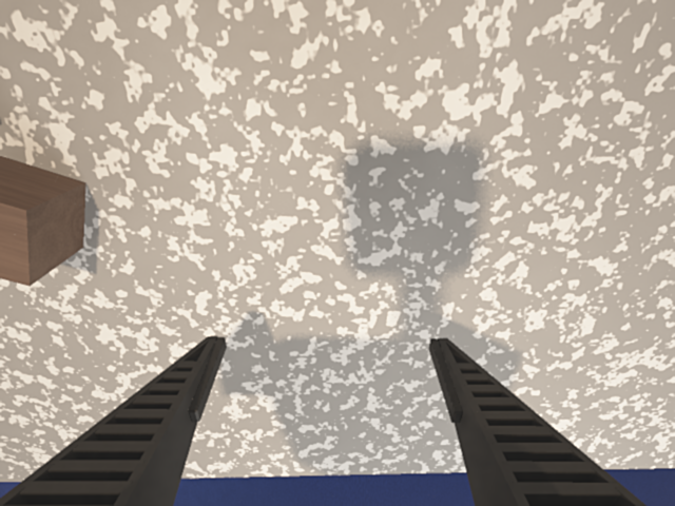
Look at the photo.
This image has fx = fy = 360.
What distance separates the cube at (38, 220) from the camera?
1: 109 mm
2: 239 mm
3: 523 mm
1
the surface at (661, 450) further than 110 mm from cam
1: No
2: Yes
2
What's the z-distance of the surface at (670, 287) from the camera?
1: 325 mm
2: 220 mm
3: 480 mm
4: 149 mm
4
How far does the camera sit from the surface at (107, 370)?
1: 455 mm
2: 170 mm
3: 278 mm
4: 104 mm
2
